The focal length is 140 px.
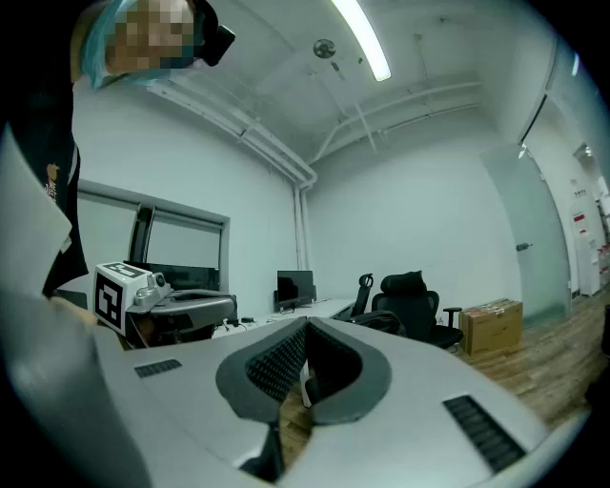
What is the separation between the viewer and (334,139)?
246.5cm

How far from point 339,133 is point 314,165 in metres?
0.86

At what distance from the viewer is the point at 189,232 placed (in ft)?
4.12

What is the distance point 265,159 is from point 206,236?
5.306ft

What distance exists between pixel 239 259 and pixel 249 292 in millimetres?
366

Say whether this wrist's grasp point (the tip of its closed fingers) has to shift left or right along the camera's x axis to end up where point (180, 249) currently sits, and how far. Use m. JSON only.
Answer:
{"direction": "left", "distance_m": 1.236}

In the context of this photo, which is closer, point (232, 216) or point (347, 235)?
point (232, 216)

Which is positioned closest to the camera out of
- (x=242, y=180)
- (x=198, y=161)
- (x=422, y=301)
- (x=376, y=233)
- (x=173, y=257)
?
(x=422, y=301)

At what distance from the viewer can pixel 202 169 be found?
1270 millimetres

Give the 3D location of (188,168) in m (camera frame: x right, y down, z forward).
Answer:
(-1.226, -0.817, 1.137)

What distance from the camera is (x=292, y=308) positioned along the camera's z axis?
168.9 cm

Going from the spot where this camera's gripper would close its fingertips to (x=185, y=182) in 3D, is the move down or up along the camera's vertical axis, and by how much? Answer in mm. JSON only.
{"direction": "up", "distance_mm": 690}

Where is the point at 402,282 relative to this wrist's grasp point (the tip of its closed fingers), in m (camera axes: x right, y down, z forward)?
(0.752, 0.224, 0.873)

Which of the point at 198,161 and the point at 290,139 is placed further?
the point at 290,139

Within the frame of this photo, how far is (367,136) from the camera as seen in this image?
7.837ft

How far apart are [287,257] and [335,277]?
33.46 inches

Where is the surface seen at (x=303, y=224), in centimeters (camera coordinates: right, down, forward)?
(-5.3, -40.9, 261.5)

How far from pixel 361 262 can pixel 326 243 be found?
26.75 inches

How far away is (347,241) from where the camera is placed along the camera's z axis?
2.29 meters

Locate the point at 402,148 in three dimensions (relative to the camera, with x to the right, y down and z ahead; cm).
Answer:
(170.3, -174.8, 197.7)

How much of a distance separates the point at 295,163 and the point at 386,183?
1637 mm

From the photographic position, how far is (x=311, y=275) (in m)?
1.99

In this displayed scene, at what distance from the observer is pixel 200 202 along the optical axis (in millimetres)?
1223

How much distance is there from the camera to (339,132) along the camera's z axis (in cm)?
240.0

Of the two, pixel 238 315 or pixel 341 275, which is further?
pixel 341 275

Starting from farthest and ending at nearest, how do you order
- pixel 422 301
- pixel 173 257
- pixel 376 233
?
pixel 376 233
pixel 173 257
pixel 422 301

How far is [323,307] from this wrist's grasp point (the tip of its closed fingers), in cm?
178.3
